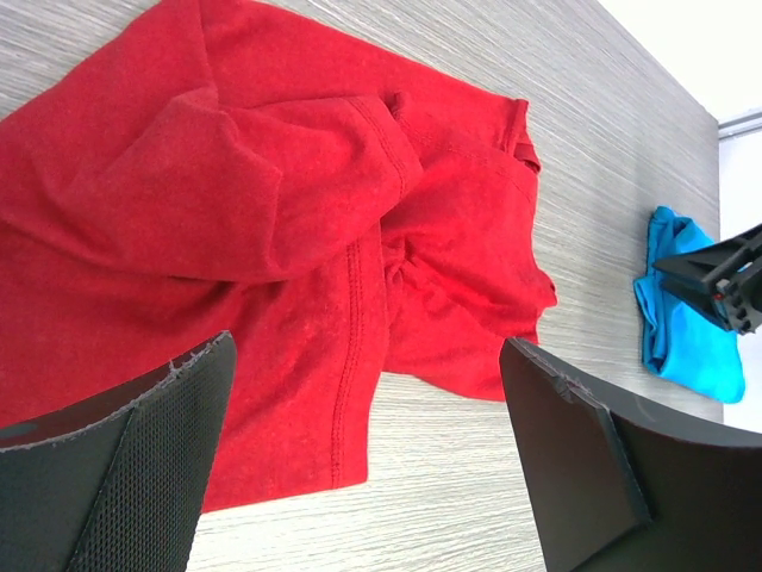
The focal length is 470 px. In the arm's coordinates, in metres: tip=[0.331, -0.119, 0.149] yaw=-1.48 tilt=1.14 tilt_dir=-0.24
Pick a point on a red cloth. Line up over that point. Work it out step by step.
Red cloth: pixel (247, 172)
Where the gripper would land: (245, 351)
Gap right in the image: about -0.024 m
Gap up in the image: about 0.070 m
Image right, in the arm's axes = (cos(yaw), sin(yaw)) = (cos(-1.48), sin(-1.48)) = (0.091, -0.996)
Image up, in the arm's axes = (-sin(yaw), cos(yaw)) = (0.996, 0.091)
Move = gap right * image right + gap up * image up = -0.024 * (0.091, -0.996) + 0.070 * (0.996, 0.091) = (0.068, 0.030) m
New position = tip + move = (0.331, -0.119) + (0.068, 0.030) = (0.399, -0.089) m
Length of the move = sqrt(0.068^2 + 0.030^2) = 0.074 m
Lined up before moving (within 0.02 m)? 0.074 >= 0.02, so no
